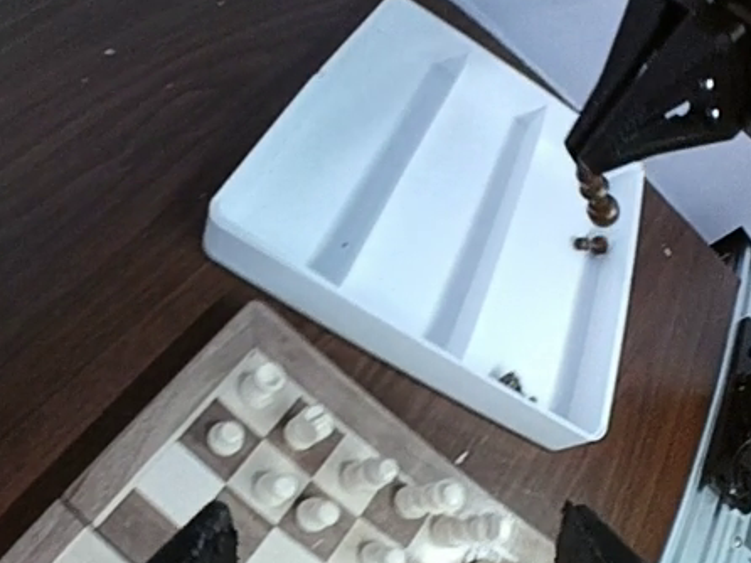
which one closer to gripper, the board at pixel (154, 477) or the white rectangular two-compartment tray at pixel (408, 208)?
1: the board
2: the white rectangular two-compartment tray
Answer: 1
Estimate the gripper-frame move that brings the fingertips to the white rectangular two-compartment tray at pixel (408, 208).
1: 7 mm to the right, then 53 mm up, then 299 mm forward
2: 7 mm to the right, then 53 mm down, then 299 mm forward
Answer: 2
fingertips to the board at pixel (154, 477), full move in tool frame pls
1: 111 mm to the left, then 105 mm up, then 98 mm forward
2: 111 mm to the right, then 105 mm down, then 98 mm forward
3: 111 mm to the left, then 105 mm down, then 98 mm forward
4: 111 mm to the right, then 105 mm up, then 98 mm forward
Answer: 3
